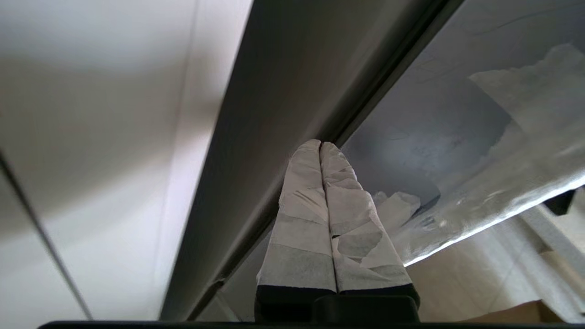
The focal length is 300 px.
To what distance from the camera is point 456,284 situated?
1520mm

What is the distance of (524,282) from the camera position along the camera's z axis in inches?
66.88

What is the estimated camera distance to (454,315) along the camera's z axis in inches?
55.27

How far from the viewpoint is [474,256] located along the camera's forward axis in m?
1.684

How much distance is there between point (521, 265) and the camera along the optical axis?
5.818 ft

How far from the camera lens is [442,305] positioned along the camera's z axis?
1419 mm

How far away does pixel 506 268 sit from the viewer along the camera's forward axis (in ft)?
5.617

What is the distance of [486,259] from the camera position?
1.700m
